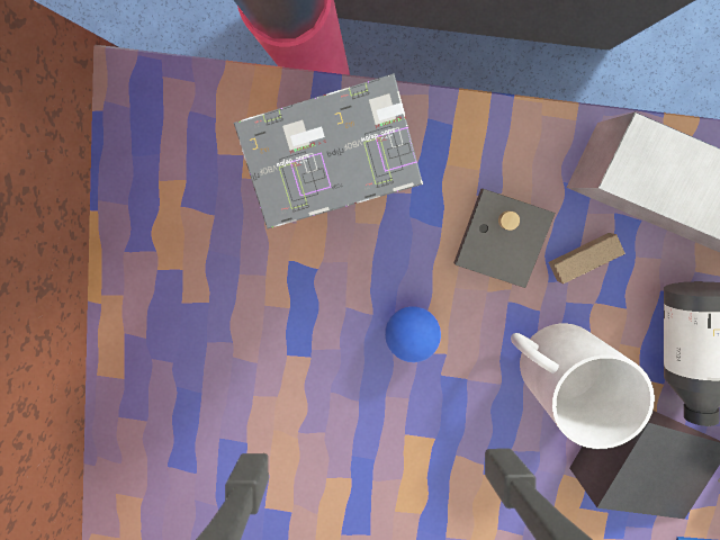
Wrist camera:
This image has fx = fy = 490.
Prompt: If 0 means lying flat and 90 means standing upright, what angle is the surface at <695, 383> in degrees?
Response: 41 degrees.

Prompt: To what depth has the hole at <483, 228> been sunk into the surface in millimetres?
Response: 5mm.

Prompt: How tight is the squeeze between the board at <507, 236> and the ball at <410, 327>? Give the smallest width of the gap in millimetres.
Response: 55mm.

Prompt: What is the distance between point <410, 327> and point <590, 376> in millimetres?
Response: 215mm.

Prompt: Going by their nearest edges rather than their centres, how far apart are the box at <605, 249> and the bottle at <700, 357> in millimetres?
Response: 53mm.

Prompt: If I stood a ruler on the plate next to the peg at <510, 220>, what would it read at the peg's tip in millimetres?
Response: 11mm.

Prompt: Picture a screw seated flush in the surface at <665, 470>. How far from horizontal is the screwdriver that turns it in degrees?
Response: 65 degrees.

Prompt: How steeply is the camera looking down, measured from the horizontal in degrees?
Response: 80 degrees.

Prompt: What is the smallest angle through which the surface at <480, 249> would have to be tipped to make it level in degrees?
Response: 0 degrees.

